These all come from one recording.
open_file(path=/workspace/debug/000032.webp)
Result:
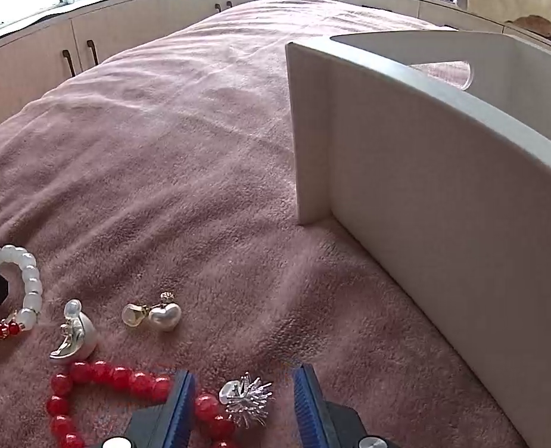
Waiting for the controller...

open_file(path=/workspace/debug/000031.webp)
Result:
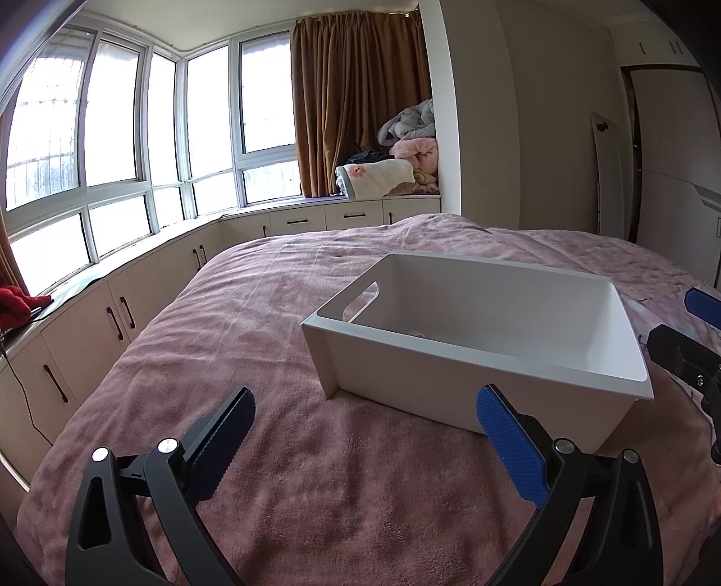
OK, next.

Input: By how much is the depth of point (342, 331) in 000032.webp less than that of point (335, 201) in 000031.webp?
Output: 57.1 inches.
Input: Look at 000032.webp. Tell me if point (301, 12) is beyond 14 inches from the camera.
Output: Yes.
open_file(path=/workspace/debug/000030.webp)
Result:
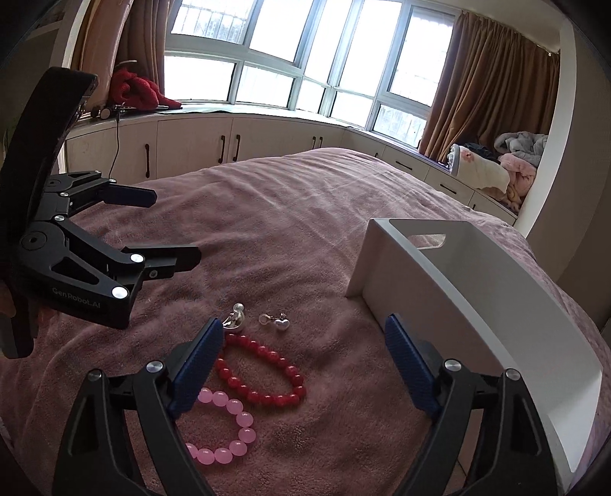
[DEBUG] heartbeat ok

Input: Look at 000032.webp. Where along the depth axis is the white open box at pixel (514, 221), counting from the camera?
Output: Roughly 3.2 inches.
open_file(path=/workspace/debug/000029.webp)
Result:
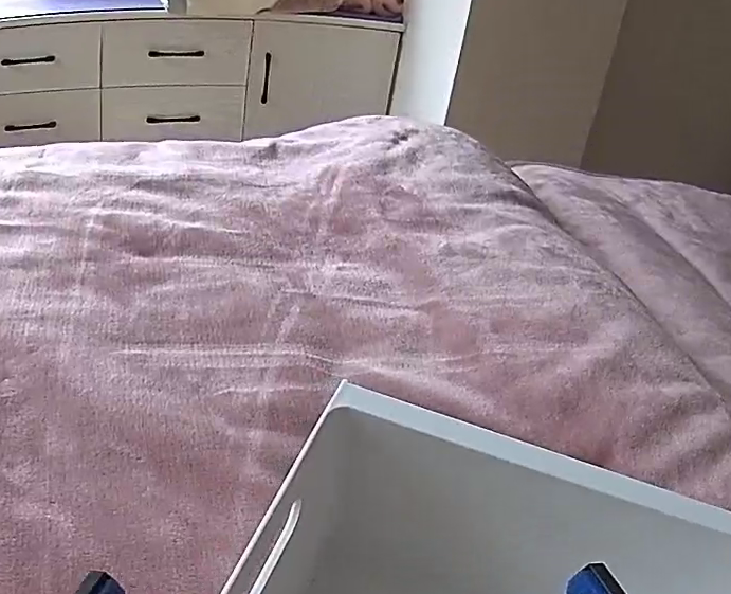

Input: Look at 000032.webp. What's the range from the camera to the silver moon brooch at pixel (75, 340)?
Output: Roughly 5.3 inches.
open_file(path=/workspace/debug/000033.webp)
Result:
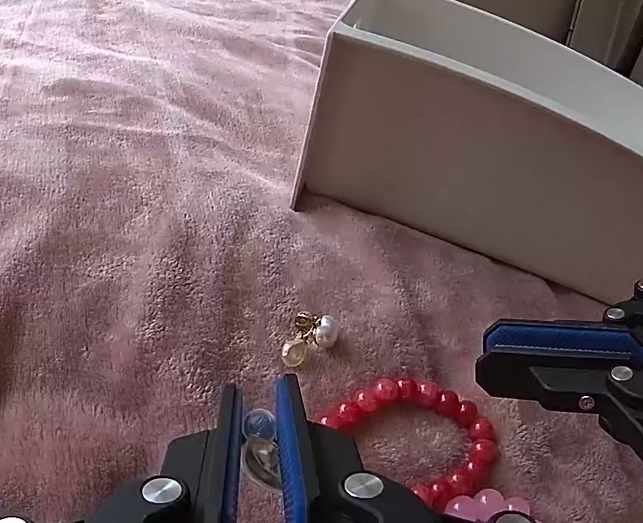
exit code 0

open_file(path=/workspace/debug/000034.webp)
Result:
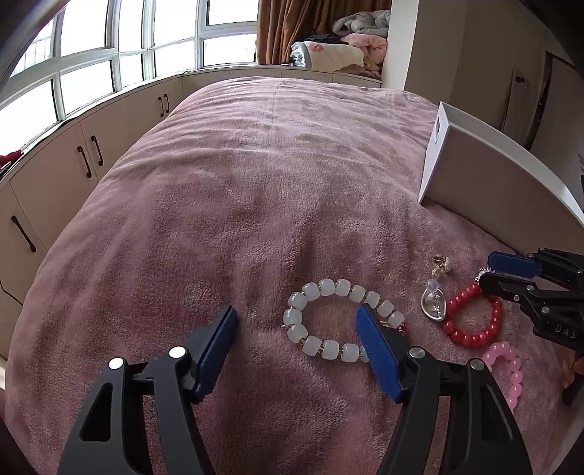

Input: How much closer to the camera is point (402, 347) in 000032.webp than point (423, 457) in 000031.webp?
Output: 2.8 inches.
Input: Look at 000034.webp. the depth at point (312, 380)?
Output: Roughly 3.8 inches.
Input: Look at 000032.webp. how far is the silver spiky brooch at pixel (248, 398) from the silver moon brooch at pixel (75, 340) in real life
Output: Roughly 3.1 inches.
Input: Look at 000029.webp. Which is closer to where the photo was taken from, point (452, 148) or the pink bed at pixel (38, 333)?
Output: The pink bed at pixel (38, 333).
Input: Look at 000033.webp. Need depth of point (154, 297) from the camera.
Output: Roughly 6.8 inches.
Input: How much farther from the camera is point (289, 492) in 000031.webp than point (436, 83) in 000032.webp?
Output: 3.6 inches.
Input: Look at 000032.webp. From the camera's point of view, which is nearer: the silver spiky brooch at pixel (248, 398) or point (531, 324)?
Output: Point (531, 324).
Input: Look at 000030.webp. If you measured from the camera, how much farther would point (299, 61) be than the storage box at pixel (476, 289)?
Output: Roughly 52.4 inches.
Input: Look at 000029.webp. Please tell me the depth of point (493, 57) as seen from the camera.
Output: Roughly 51.8 inches.
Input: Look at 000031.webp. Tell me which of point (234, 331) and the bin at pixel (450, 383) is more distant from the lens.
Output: Point (234, 331).
